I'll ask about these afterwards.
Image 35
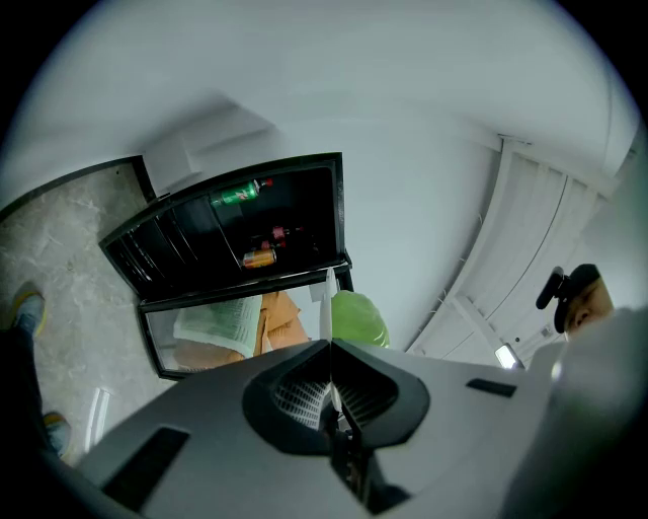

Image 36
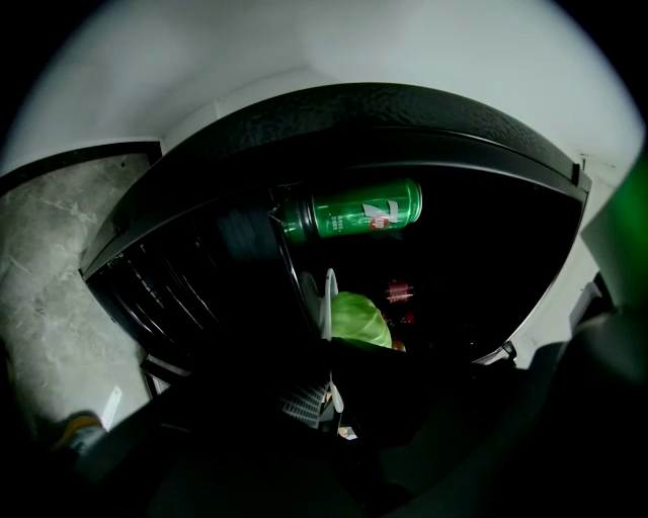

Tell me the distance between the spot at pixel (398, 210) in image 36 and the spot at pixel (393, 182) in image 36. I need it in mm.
25 mm

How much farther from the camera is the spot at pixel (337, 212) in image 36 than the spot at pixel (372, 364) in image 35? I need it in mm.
66 mm

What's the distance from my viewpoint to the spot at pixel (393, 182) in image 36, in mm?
123 mm

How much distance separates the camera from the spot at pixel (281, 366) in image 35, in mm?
62 mm

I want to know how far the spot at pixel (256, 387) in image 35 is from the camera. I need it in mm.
45 mm

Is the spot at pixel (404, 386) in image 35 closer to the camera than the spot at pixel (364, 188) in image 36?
yes

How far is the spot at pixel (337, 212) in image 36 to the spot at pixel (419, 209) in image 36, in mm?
80 mm

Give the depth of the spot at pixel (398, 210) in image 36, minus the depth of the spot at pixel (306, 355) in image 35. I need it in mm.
50 mm

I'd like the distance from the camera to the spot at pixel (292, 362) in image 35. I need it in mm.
67 mm

